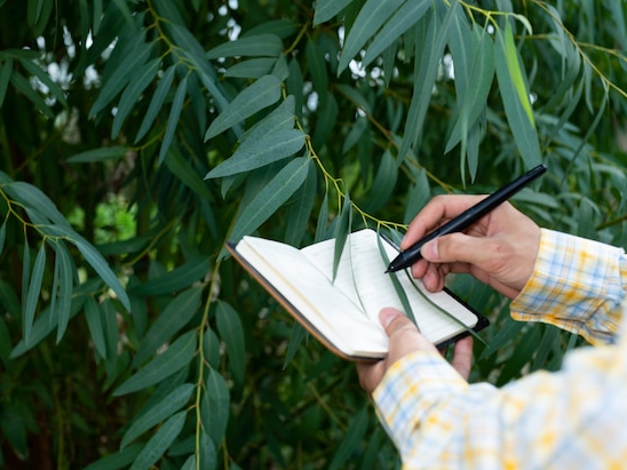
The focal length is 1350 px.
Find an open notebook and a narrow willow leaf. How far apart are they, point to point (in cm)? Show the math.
Open notebook: at (349, 293), depth ≈ 97.8 cm
Narrow willow leaf: at (426, 77), depth ≈ 96.3 cm
Offset in the image plane ≈ 16.4 cm
Depth offset = 97.8 - 96.3 = 1.5 cm
Total distance = √(offset in the image plane² + depth offset²) = √(16.4² + 1.5²) = 16.5 cm
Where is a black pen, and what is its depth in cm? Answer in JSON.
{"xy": [466, 217], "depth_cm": 100.2}
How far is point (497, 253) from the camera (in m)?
1.011
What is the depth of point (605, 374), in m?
0.690
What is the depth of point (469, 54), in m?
1.006
